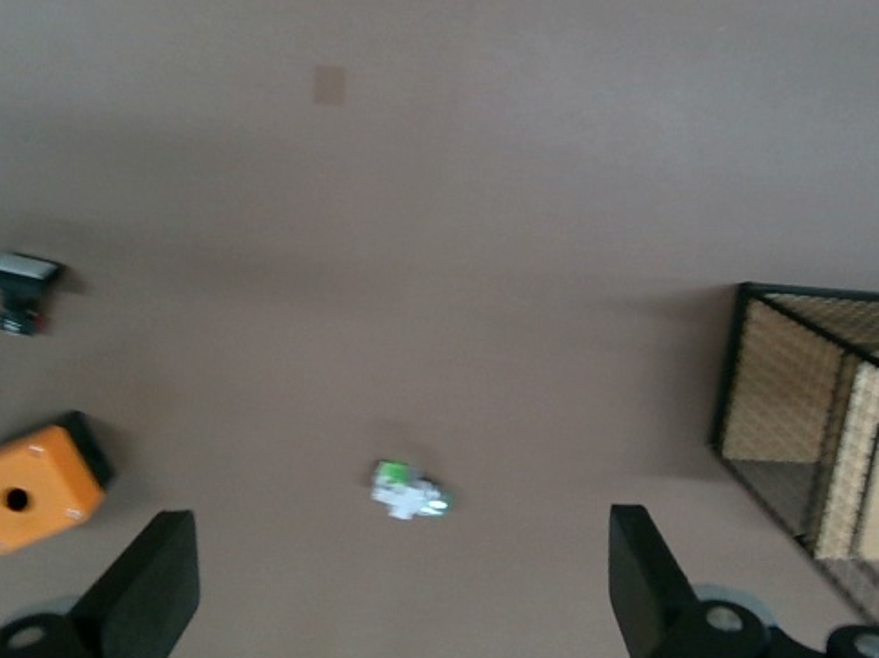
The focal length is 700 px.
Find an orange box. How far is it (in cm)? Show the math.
Position in the image: (26, 482)
Edges: (11, 439), (57, 532)
Size in pixels = sqrt((57 - 11)^2 + (532 - 439)^2) = 104 px
Actual size ≈ 8.1 cm
Depth = focal length * actual size / size in pixels = 700 * 8.1 / 104 = 54.5 cm
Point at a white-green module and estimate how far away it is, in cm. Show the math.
Position in the image: (412, 491)
Edges: (374, 472), (438, 517)
Size in pixels = sqrt((438 - 374)^2 + (517 - 472)^2) = 78 px
Actual size ≈ 6.7 cm
Depth = focal length * actual size / size in pixels = 700 * 6.7 / 78 = 60.1 cm
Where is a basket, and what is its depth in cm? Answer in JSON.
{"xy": [809, 415], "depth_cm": 52.1}
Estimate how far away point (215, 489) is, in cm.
61.4
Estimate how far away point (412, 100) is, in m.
0.549
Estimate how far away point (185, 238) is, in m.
0.562
